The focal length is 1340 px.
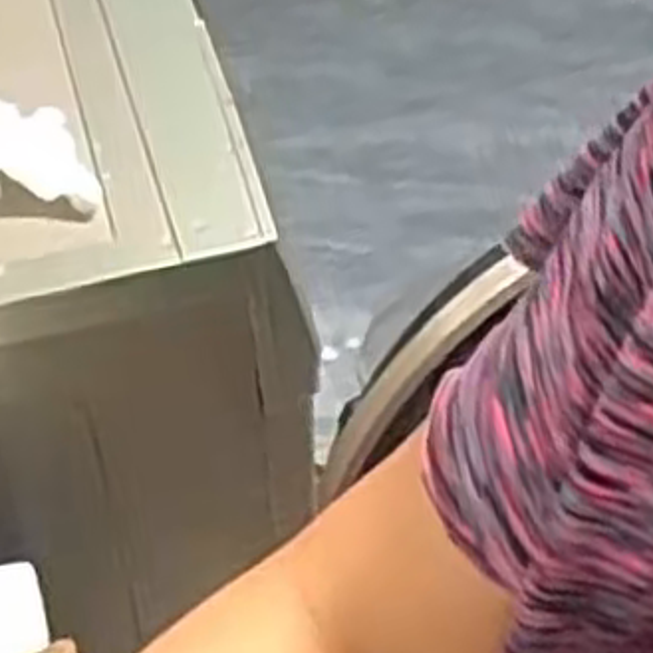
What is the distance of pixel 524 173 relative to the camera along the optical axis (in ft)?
6.43

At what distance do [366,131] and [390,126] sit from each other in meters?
0.04

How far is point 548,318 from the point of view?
31.0cm

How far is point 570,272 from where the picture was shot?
30.8cm

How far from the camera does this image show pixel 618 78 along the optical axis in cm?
200.5

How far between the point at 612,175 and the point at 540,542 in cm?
8.5

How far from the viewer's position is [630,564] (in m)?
0.30

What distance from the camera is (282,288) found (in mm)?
749

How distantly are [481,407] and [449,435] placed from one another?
0.48 inches

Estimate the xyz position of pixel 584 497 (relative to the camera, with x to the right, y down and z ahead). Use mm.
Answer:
(55, 36, 293)

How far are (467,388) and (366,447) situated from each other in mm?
615

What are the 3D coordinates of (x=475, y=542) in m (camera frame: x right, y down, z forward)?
(0.035, 0.051, 0.323)

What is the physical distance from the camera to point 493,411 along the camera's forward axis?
0.32 m

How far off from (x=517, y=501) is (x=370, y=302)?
1603 millimetres

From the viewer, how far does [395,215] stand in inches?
76.00

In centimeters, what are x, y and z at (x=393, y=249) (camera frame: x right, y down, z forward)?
(9.7, -11.2, 192.3)

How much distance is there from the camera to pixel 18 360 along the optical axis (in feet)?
2.29

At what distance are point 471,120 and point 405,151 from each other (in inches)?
4.31
